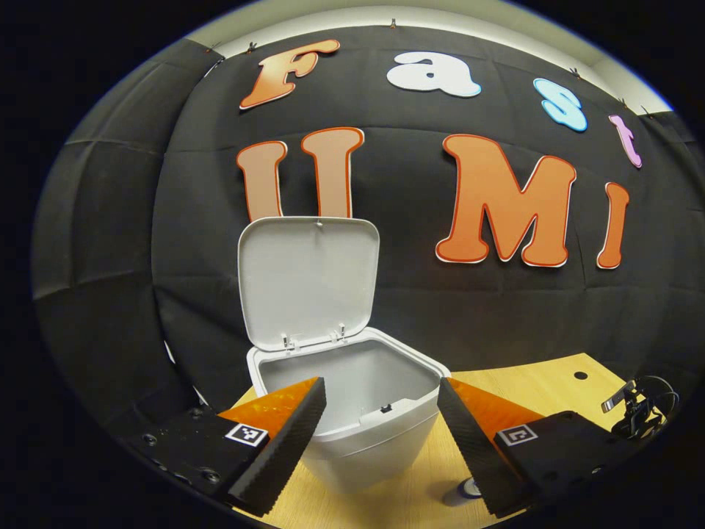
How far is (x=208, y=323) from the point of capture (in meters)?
0.593

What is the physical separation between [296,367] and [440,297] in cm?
34.8

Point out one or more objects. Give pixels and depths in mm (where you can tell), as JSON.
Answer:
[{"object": "pop can", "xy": [468, 488]}, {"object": "white bin", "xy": [366, 433], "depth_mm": 164}]

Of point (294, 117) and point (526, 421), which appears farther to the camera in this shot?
point (294, 117)

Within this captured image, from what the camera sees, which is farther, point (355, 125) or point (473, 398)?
point (355, 125)

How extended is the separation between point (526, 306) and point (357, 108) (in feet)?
2.252

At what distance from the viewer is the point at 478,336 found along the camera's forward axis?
0.505 m

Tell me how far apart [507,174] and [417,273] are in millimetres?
329

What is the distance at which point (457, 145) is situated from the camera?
1.325 ft

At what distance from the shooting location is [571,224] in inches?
15.28

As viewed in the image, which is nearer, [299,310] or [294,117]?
[299,310]

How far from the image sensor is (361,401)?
427mm

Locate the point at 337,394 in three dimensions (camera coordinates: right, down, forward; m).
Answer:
(-0.037, 0.282, 0.390)

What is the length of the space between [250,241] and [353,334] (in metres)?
0.239

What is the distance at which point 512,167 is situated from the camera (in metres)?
0.392

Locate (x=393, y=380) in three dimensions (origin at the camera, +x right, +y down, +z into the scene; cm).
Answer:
(6.7, 22.8, 35.8)

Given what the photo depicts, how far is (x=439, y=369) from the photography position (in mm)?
257

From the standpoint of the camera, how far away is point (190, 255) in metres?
0.545
